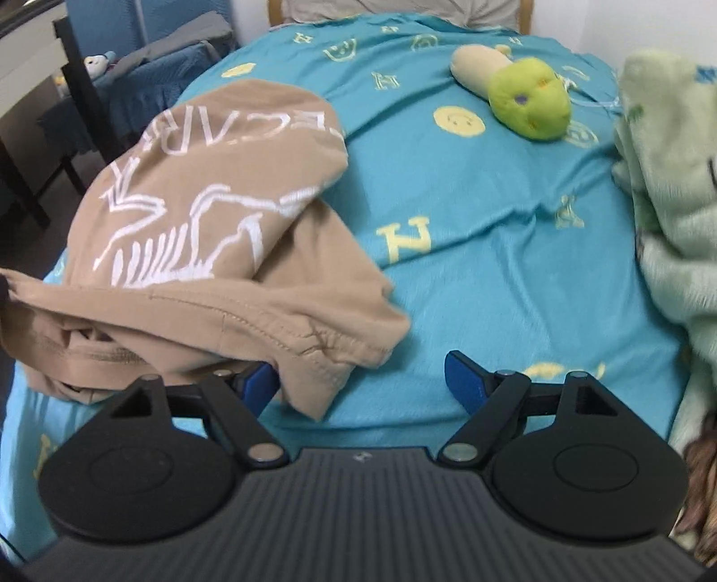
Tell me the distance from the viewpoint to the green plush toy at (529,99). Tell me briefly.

Close to 323mm.

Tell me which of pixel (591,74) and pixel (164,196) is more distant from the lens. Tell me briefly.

The farther one is pixel (591,74).

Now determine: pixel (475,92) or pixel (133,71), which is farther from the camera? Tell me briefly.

Pixel (133,71).

